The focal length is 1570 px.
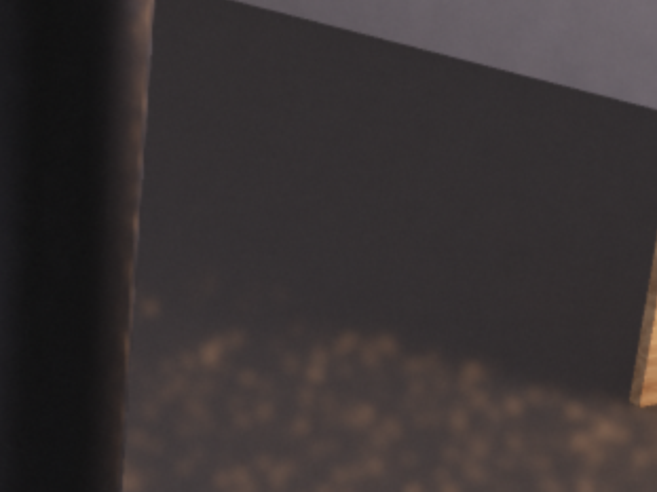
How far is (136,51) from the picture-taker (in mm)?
402

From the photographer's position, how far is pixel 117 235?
1.385 ft

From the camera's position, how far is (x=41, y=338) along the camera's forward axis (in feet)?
1.37

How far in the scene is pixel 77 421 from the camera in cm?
43.7

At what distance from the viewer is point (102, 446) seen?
0.45 metres

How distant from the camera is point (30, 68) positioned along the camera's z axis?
383 millimetres

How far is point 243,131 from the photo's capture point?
7.874ft

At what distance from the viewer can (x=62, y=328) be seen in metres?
0.42

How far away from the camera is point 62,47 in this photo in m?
0.38
